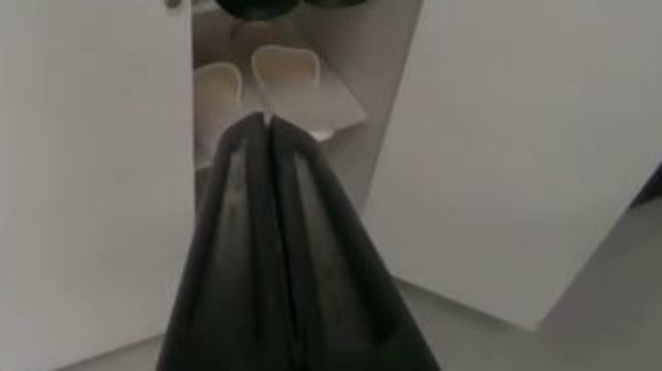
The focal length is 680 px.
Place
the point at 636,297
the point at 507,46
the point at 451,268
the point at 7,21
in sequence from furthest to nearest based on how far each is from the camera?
the point at 636,297 > the point at 451,268 > the point at 507,46 > the point at 7,21

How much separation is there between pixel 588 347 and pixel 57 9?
1.074 meters

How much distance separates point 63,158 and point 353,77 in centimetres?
45.4

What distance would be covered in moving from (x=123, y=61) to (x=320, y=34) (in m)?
0.472

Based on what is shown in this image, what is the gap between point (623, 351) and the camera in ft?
4.135

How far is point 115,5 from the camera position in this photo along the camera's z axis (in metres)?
0.515

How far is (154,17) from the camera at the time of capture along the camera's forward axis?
543 mm

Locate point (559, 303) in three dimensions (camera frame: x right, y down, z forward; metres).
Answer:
(0.389, 0.206, 1.284)

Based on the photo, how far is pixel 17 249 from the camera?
2.189 ft

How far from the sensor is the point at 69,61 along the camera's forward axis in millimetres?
530

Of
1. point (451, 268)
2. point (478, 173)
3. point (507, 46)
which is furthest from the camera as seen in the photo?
point (451, 268)

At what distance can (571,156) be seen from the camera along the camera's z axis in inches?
31.67

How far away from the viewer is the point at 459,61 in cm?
76.1

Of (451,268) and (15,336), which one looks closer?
(15,336)

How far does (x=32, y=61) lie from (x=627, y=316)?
1140mm

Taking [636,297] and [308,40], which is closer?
[308,40]

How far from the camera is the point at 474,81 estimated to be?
0.775 metres

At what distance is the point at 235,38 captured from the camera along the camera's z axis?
0.961 m

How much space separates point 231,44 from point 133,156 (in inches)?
13.83

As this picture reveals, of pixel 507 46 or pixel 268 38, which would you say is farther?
pixel 268 38

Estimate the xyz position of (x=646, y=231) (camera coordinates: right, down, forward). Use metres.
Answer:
(0.594, 0.086, 1.435)

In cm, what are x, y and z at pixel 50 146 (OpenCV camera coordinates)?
(-25.6, -3.6, 58.8)

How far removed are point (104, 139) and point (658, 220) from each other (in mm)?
1192
